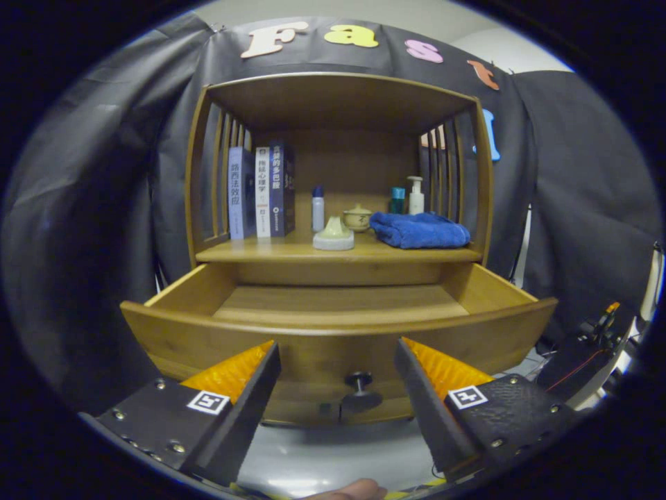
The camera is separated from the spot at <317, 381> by 17.7 centimetres.
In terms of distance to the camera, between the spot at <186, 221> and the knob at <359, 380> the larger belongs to the spot at <186, 221>.
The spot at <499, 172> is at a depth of 72.6 centimetres.
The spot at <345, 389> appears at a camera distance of 18.2 centimetres.
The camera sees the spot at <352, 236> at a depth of 40.9 centimetres.
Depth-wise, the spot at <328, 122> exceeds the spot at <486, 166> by 23.5 centimetres.
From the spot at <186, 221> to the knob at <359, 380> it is 35.9 centimetres.
